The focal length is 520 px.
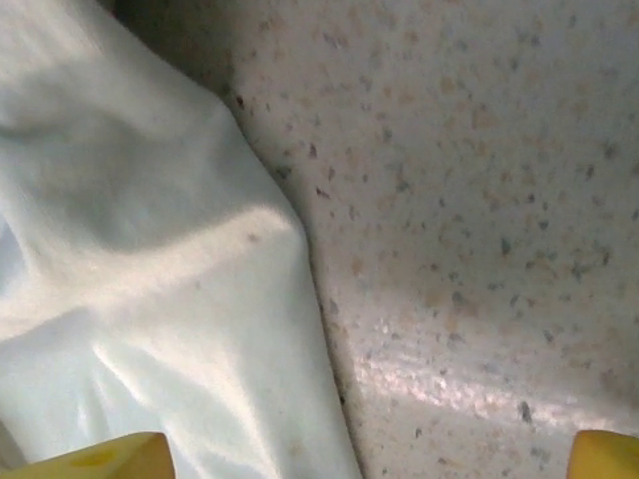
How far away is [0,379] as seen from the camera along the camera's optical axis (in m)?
0.214

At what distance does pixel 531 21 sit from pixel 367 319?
0.238 ft

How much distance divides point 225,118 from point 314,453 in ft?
0.307

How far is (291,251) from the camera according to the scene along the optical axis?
13.2 centimetres

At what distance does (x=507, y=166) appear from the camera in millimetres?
101

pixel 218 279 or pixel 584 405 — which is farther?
pixel 218 279

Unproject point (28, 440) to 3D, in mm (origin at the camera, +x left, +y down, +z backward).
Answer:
(122, 84, -221)

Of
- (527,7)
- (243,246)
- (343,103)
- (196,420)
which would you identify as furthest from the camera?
(196,420)

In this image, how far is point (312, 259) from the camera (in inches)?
5.13

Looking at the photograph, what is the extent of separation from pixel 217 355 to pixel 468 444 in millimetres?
76

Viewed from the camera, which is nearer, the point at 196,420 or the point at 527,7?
the point at 527,7

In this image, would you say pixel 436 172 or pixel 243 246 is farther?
pixel 243 246

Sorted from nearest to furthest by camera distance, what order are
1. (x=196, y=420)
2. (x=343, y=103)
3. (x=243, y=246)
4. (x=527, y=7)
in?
1. (x=527, y=7)
2. (x=343, y=103)
3. (x=243, y=246)
4. (x=196, y=420)

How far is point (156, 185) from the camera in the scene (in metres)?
0.147

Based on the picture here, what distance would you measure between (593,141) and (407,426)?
78mm

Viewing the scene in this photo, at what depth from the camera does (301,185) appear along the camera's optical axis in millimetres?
127

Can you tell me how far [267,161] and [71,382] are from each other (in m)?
0.122

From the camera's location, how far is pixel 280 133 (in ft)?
0.418

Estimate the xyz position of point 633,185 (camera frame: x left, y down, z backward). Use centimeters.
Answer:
(-5.7, -1.0, -9.0)

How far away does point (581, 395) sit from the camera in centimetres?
10.1

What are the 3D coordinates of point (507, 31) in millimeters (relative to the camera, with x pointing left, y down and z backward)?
(-35, -39, -96)

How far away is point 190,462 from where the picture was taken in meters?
0.171
